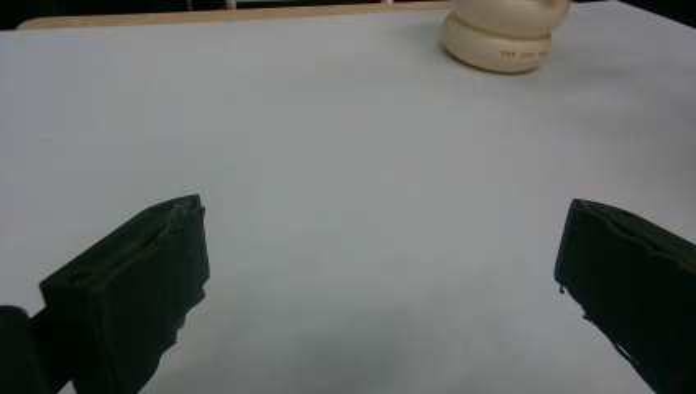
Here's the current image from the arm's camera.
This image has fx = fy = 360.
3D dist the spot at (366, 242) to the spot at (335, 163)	6 cm
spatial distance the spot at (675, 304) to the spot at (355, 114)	22 cm
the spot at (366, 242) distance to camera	18 cm
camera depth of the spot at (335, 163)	22 cm
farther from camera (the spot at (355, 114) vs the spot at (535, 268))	the spot at (355, 114)
